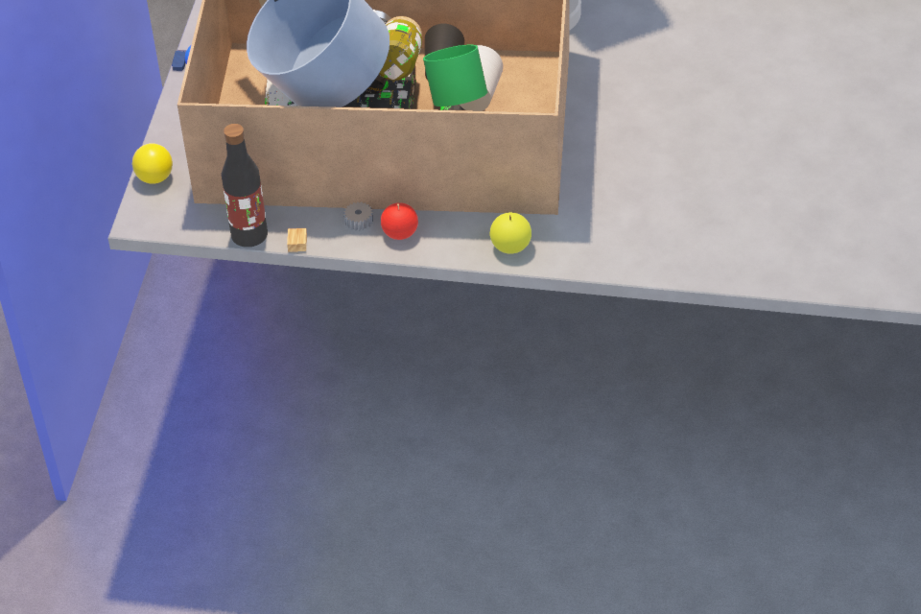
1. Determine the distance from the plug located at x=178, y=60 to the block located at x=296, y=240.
1.7 feet
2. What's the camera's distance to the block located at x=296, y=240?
11.7 feet
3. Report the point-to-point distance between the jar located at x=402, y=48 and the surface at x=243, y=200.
1.2 feet
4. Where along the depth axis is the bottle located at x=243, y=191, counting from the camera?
11.4 feet
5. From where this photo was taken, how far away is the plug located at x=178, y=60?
12.7 feet
